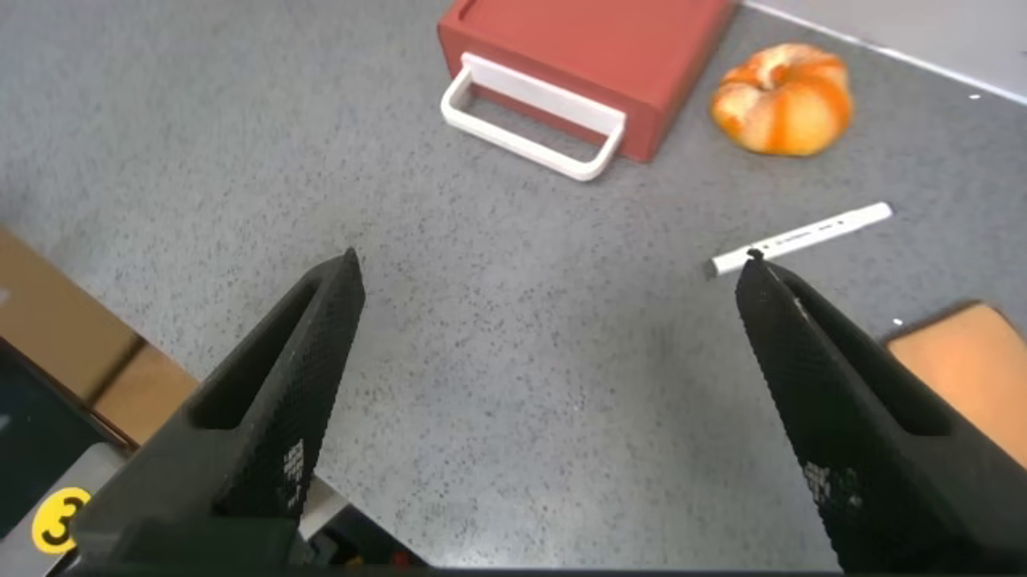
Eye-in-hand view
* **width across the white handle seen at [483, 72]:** 6 cm
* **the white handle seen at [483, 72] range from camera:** 44 cm
